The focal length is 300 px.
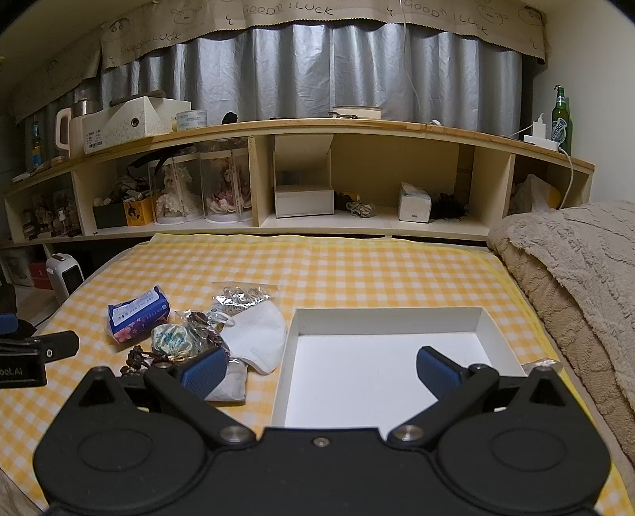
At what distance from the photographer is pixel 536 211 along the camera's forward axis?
0.753m

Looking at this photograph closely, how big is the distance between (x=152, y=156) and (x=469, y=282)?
0.940 metres

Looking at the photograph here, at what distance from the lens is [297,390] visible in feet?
1.229

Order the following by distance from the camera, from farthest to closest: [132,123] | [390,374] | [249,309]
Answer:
[132,123]
[249,309]
[390,374]

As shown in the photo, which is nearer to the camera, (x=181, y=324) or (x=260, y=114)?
(x=181, y=324)

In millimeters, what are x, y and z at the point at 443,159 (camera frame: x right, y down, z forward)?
(404, -393, 887)

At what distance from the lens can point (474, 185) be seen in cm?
88.8

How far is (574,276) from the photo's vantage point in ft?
1.296

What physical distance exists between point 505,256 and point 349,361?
493mm

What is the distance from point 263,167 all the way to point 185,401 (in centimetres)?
77.7

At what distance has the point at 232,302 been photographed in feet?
1.616

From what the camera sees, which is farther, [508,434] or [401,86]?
[401,86]

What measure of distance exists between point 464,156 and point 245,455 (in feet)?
3.475

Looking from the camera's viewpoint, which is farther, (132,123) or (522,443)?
(132,123)

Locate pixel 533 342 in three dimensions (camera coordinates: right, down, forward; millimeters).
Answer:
(382, 122, 431)

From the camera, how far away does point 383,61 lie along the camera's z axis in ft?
2.616

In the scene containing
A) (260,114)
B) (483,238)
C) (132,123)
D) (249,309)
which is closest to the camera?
(249,309)

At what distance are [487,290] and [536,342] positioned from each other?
0.168 m

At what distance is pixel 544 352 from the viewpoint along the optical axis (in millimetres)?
407

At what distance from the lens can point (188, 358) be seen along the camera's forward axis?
38.7 centimetres

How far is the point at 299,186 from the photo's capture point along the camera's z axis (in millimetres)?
884

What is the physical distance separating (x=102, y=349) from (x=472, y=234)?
0.920 meters

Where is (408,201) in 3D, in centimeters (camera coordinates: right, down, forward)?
(23.9, -21.0, 79.7)
